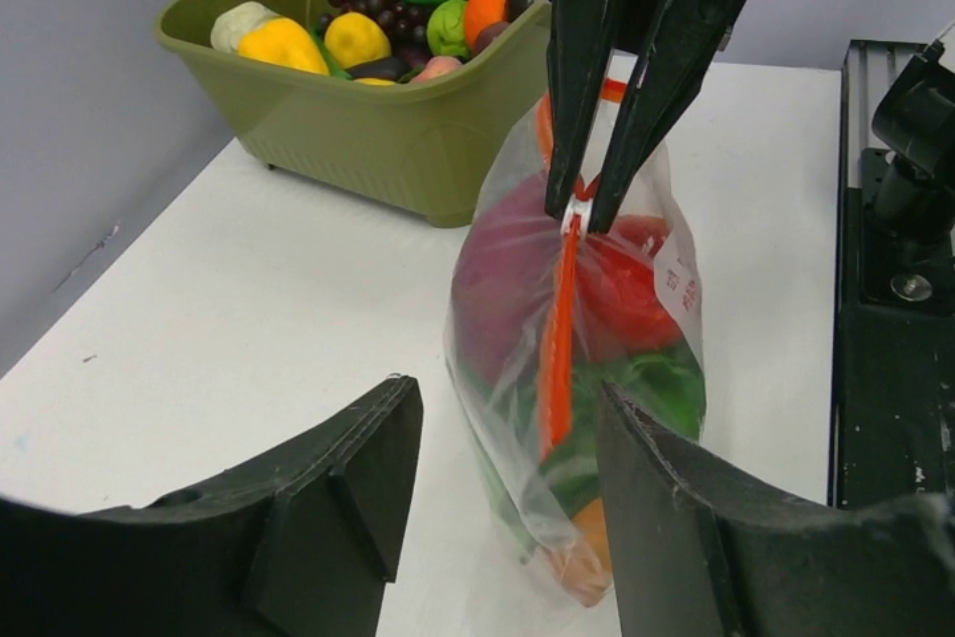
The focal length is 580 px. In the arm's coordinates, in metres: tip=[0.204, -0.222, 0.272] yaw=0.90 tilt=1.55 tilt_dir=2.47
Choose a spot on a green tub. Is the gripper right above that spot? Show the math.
Green tub: pixel (395, 142)
Spot straight below the gripper: (572, 612)
Gap right in the image ~ -0.124 m
Gap up in the image ~ 0.338 m
Image right, in the arm's axes = (cos(yaw), sin(yaw)) = (cos(0.90), sin(0.90)) = (0.622, 0.783)
Image up, in the arm's axes = (-sin(yaw), cos(yaw)) = (-0.783, 0.622)
Move = gap right * image right + gap up * image up = -0.124 * (0.622, 0.783) + 0.338 * (-0.783, 0.622) = (-0.342, 0.113) m
Goal = tip + move = (0.204, -0.222) + (-0.342, 0.113) = (-0.138, -0.109) m
Distance to move = sqrt((-0.342)**2 + 0.113**2) = 0.360 m
Lined up (within 0.02 m)? 0.360 >= 0.02, so no
